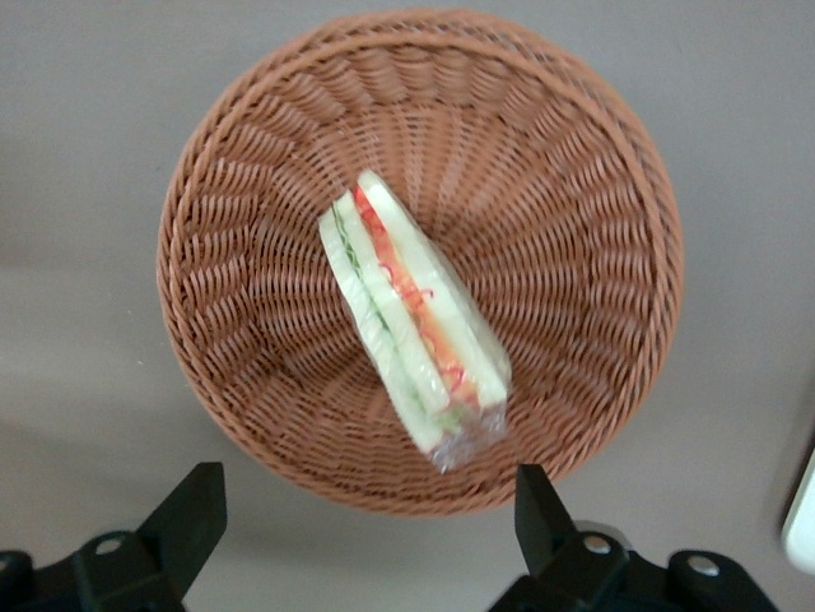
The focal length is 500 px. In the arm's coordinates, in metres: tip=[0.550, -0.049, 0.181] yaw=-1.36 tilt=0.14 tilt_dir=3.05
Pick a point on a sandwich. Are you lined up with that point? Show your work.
Sandwich: at (410, 320)
Spot straight below the gripper: (389, 383)
Gap right in the image ≈ 0.010 m
Gap up in the image ≈ 0.026 m
Image right, in the arm's axes = (cos(yaw), sin(yaw)) = (cos(-1.36), sin(-1.36)) = (0.209, -0.978)
Image up, in the arm's axes = (-sin(yaw), cos(yaw)) = (0.978, 0.209)
Move = gap right × image right + gap up × image up = 0.010 × (0.209, -0.978) + 0.026 × (0.978, 0.209) = (0.028, -0.004) m
New position = tip + move = (0.550, -0.049) + (0.028, -0.004) = (0.578, -0.053) m
Length of the move = √(0.028² + (-0.004)²) = 0.028 m
Lined up (within 0.02 m)? 0.028 ≥ 0.02, so no
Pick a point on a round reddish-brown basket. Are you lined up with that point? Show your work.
Round reddish-brown basket: at (574, 293)
Spot straight below the gripper: (389, 383)
Gap right in the image ≈ 0.110 m
Gap up in the image ≈ 0.017 m
Image right, in the arm's axes = (cos(yaw), sin(yaw)) = (cos(-1.36), sin(-1.36)) = (0.209, -0.978)
Image up, in the arm's axes = (-sin(yaw), cos(yaw)) = (0.978, 0.209)
Move = gap right × image right + gap up × image up = 0.110 × (0.209, -0.978) + 0.017 × (0.978, 0.209) = (0.040, -0.104) m
New position = tip + move = (0.550, -0.049) + (0.040, -0.104) = (0.590, -0.153) m
Length of the move = √(0.040² + (-0.104)²) = 0.111 m
Lined up (within 0.02 m)? 0.111 ≥ 0.02, so no
